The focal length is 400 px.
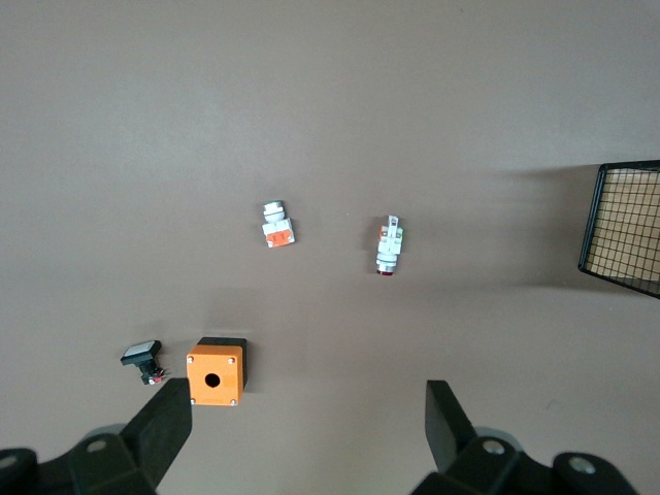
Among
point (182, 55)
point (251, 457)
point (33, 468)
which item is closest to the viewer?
point (33, 468)

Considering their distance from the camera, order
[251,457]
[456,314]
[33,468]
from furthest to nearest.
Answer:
1. [251,457]
2. [456,314]
3. [33,468]

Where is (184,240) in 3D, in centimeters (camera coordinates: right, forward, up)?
(-22.0, 58.7, 1.6)

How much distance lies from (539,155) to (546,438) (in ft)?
1.48

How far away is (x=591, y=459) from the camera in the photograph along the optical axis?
0.315 feet

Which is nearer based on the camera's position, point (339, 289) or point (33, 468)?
point (33, 468)

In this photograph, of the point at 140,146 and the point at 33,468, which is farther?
the point at 140,146

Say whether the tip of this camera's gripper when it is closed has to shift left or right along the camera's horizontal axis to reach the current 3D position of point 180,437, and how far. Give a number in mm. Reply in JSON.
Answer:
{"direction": "left", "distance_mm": 44}

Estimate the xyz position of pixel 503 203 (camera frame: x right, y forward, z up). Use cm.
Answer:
(24.8, 57.8, 7.0)

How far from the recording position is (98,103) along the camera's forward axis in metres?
0.55

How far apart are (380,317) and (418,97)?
1.056 ft

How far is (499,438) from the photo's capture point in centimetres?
10.9

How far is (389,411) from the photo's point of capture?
63.7 centimetres

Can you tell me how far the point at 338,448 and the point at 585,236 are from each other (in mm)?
503

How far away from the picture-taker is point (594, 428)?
2.105ft

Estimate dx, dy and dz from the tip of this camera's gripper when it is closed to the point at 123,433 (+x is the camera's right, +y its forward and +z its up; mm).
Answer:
(-52, -47, 9)

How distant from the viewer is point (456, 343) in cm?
61.6

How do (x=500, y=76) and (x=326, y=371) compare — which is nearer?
(x=500, y=76)

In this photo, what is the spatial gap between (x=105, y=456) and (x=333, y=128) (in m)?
0.51

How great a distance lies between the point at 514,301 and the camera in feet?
1.98

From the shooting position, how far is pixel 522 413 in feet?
2.09

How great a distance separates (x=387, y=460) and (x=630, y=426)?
397 mm

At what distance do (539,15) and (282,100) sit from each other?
0.37m

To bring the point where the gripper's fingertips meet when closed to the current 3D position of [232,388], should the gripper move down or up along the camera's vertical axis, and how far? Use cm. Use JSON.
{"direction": "down", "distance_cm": 13.2}

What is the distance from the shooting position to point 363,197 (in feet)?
1.89

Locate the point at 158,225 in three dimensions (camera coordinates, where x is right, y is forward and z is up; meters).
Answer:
(-0.256, 0.583, 0.039)

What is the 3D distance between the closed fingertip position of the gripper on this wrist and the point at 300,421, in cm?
52.3
